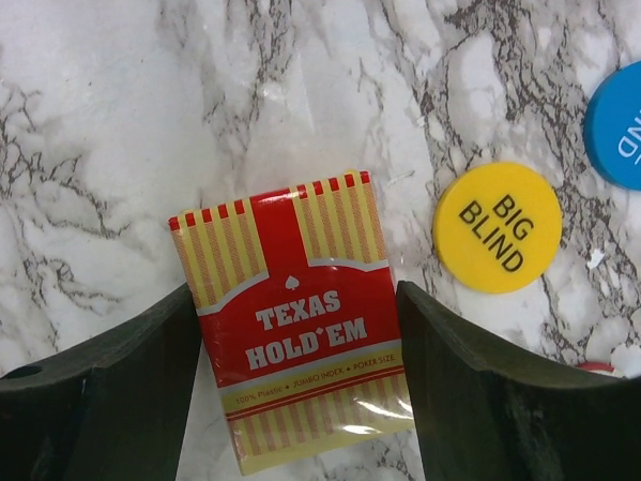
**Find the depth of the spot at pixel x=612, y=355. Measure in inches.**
About 6.9in

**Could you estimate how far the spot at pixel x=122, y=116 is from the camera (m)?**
About 0.144m

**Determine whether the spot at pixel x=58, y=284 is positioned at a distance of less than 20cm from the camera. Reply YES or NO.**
YES

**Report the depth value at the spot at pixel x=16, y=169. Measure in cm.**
About 14.2cm

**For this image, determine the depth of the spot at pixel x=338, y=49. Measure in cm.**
About 14.9cm

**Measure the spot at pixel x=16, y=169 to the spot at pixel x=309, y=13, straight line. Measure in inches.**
About 4.5in

